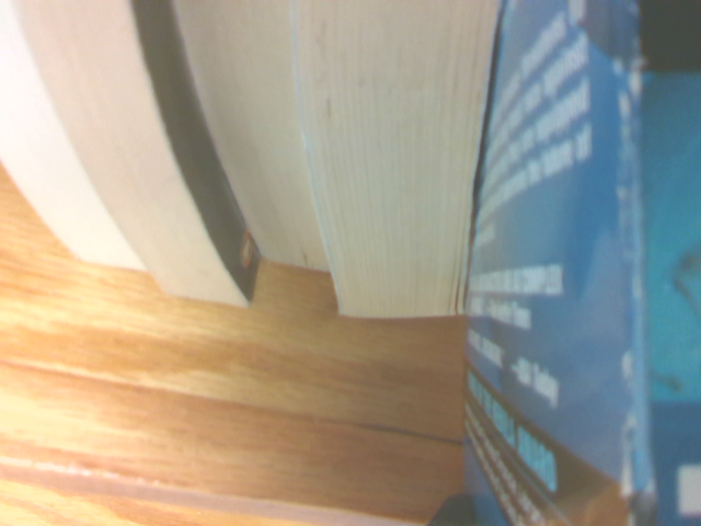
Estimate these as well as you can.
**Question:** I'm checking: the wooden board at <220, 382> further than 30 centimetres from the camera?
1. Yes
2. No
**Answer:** 2

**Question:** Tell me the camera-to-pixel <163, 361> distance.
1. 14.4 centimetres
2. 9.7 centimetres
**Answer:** 1

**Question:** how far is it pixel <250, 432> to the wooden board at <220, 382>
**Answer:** 1.2 centimetres

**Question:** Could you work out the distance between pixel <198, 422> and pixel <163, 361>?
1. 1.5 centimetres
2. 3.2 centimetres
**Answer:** 1

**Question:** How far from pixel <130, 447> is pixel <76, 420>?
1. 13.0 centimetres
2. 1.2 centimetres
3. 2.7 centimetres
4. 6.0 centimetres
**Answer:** 2

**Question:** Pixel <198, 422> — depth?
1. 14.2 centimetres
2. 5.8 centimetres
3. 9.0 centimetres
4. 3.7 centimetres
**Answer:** 1

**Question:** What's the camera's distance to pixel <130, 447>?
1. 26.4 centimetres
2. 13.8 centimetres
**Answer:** 2

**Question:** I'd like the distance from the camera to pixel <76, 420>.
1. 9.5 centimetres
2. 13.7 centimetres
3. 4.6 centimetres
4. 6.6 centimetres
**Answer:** 2

